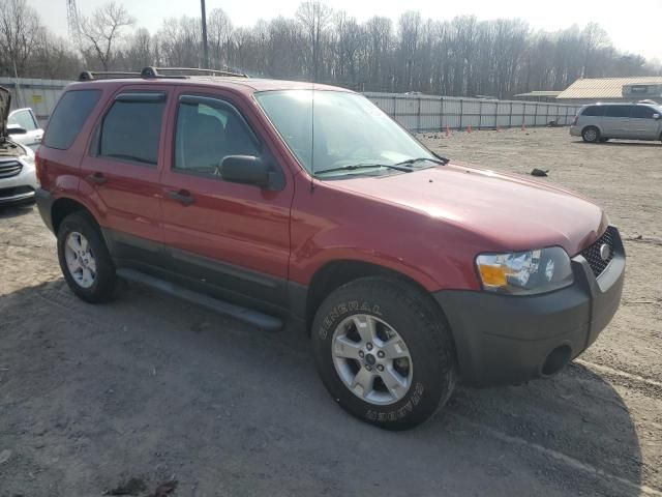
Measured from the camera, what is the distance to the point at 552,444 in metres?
2.80

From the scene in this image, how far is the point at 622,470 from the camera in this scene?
8.52ft

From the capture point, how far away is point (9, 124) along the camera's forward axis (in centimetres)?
1071

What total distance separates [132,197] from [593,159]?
17.2 meters

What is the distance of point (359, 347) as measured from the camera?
2.93 metres

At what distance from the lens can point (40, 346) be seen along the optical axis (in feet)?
12.9

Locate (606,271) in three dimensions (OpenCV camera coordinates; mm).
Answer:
(1615, 136, 3012)

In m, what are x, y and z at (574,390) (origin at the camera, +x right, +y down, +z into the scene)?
(1.57, 0.92, 3.31)

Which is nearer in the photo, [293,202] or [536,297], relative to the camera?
[536,297]

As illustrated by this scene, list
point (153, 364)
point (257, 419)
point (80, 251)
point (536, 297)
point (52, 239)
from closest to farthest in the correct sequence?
point (536, 297) → point (257, 419) → point (153, 364) → point (80, 251) → point (52, 239)

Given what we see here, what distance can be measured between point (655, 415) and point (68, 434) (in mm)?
3400

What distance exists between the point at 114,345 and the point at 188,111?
6.13 ft

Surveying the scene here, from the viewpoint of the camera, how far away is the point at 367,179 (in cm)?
318

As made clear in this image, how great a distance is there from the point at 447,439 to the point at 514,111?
45.8 meters

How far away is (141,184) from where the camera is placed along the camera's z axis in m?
3.92

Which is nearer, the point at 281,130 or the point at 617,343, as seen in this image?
the point at 281,130

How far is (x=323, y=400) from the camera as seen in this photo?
10.6ft

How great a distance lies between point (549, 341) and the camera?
99.2 inches

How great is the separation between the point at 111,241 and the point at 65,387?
1.41 m

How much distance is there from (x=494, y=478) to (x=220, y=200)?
2283 millimetres

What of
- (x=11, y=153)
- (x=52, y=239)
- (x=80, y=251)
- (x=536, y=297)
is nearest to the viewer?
(x=536, y=297)

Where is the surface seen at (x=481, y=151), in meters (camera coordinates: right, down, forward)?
(5.89, -3.79, 20.12)
